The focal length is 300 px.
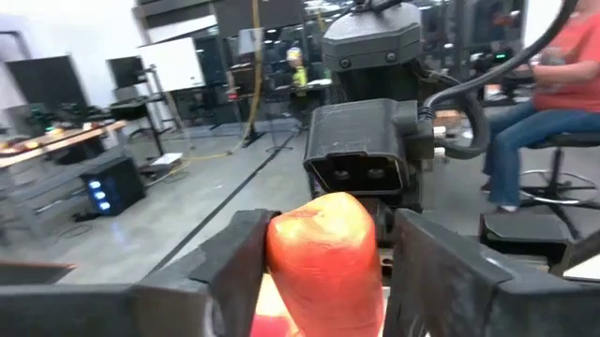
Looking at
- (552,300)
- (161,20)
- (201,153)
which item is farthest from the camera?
(161,20)

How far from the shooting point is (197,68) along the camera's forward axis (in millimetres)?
4825

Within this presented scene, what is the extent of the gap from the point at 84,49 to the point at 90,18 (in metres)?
0.494

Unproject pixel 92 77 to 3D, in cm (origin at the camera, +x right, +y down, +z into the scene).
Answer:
(-312.1, -140.4, 445.5)

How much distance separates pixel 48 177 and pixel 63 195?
0.243m

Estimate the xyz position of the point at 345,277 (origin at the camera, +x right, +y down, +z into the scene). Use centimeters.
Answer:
(1.3, 3.3, 9.5)

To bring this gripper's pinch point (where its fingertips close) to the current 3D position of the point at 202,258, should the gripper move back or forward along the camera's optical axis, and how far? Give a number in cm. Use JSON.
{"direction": "back", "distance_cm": 4.1}

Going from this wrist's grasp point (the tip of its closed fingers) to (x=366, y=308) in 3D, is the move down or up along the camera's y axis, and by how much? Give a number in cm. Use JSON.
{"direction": "down", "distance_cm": 2.7}

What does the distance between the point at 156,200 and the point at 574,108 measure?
3.621 meters

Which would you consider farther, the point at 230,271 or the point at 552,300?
the point at 230,271

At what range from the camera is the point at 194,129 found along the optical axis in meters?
5.583

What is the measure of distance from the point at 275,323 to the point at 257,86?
432.2 cm

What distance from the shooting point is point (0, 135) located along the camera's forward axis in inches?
112.69

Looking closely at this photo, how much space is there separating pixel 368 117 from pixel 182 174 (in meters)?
4.221

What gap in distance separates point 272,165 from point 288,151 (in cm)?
46.3

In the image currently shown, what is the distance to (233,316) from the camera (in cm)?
7.2

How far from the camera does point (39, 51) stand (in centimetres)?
413.6

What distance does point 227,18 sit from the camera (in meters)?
4.717

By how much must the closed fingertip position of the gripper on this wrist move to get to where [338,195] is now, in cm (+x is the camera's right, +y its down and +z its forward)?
(0.3, -1.1, 0.0)

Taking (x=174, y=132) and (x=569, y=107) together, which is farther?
(x=174, y=132)

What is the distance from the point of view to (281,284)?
102 mm

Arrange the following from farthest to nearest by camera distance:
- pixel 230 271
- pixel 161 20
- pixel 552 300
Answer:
pixel 161 20
pixel 230 271
pixel 552 300

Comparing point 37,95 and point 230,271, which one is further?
point 37,95

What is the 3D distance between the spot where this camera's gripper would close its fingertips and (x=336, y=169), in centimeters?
5.9

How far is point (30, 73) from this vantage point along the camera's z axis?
3244 mm

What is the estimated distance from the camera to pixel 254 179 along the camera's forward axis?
11.457 ft

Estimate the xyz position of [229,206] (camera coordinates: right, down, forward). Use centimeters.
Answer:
(-71.8, 33.9, 296.6)
